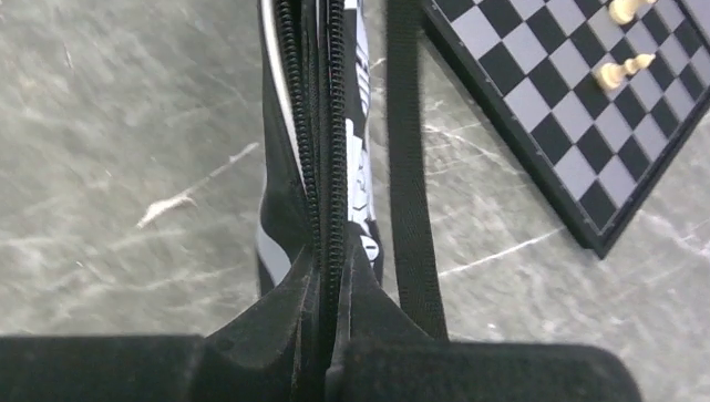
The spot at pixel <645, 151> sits 44.4 centimetres from the camera.
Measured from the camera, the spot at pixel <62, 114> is 27.2 centimetres away.
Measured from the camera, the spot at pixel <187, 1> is 31.3 centimetres away.
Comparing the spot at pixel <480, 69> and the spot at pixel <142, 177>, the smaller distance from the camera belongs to the spot at pixel <142, 177>.
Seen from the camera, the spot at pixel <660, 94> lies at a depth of 47.0 centimetres.
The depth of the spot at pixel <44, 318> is 25.2 centimetres.
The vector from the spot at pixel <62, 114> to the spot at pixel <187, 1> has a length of 10.8 centimetres.
